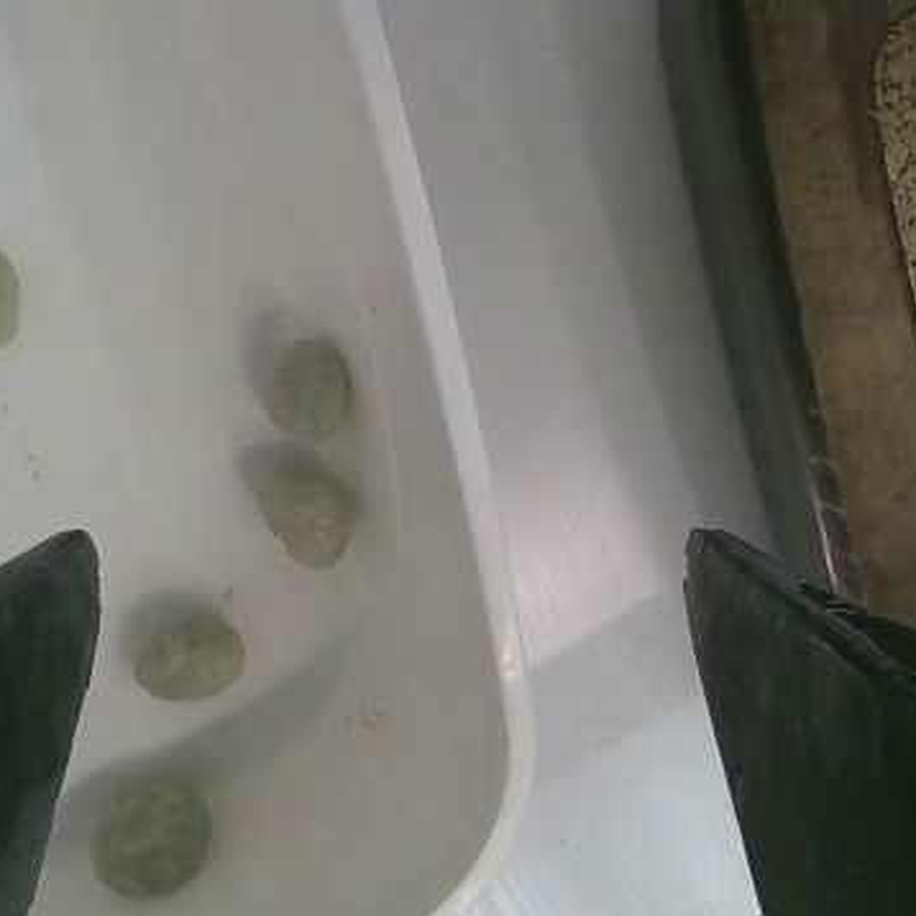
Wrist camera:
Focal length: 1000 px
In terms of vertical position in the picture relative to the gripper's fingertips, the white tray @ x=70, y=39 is further up.
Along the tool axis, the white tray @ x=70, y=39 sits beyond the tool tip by 175 millimeters.
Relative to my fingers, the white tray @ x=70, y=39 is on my left.
